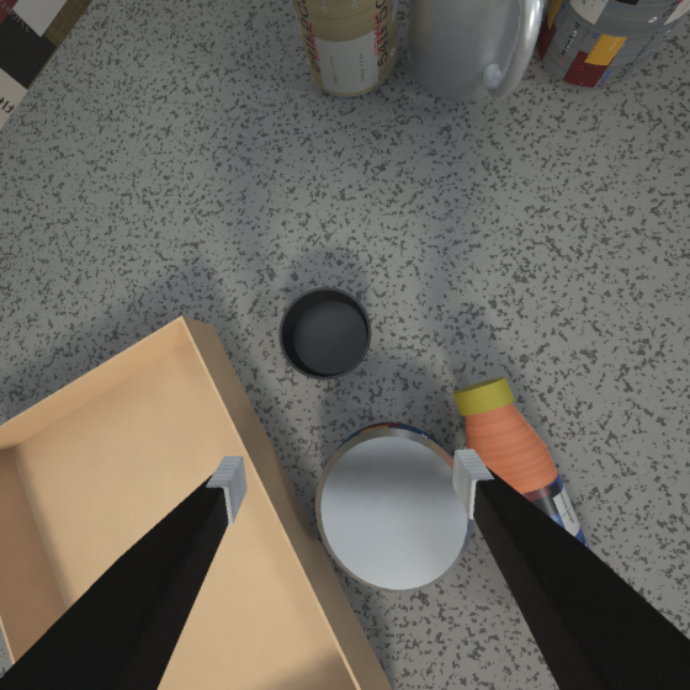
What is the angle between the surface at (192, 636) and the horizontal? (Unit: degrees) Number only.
0
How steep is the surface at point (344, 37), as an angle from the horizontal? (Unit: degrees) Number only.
90
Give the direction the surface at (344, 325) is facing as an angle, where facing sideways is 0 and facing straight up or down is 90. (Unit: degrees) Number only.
90
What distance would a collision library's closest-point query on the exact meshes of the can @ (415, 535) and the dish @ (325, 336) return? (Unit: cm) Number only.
3
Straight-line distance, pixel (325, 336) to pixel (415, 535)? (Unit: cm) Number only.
13
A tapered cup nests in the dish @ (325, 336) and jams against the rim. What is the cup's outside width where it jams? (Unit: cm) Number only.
5
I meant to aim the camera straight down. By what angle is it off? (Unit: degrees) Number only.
10
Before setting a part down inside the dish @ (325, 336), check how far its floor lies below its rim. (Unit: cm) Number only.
2
